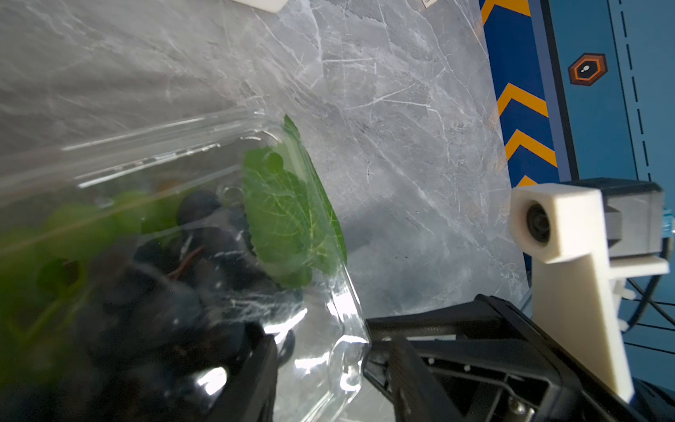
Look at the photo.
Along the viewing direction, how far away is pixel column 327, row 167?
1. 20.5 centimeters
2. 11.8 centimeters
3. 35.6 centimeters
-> 1. 20.5 centimeters
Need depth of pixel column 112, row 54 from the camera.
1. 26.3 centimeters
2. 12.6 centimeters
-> 2. 12.6 centimeters
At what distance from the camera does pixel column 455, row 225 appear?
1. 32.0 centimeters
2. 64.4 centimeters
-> 1. 32.0 centimeters
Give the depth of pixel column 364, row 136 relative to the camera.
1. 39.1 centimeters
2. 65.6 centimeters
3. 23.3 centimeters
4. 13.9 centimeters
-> 3. 23.3 centimeters
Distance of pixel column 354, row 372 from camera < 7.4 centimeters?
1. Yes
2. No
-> 2. No
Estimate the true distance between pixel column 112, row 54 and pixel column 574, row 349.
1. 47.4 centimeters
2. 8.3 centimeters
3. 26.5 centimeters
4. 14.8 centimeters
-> 3. 26.5 centimeters
